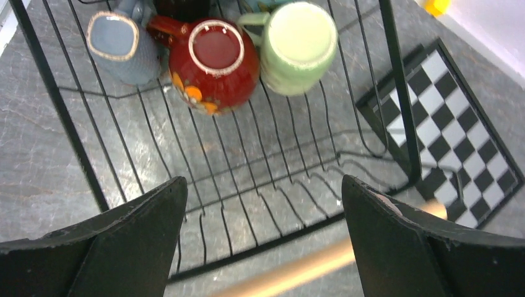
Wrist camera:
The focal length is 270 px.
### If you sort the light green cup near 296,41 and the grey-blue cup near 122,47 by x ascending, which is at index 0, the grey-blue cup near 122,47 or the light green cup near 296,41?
The grey-blue cup.

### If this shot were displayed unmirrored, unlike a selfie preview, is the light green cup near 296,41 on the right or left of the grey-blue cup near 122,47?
Right.

